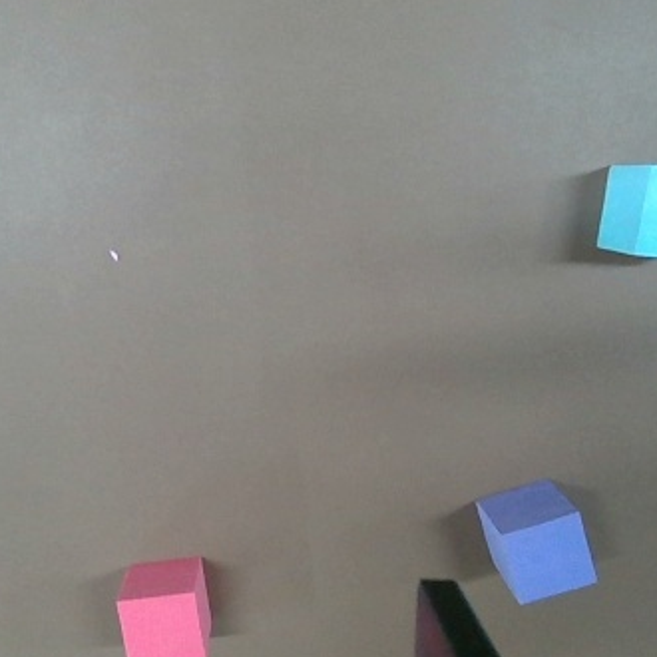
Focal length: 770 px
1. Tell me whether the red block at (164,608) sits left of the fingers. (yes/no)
Yes.
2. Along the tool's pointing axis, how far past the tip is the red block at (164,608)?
39.8 cm.
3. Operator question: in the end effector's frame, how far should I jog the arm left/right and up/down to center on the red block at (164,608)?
Left: 4.6 cm and down: 18.4 cm.
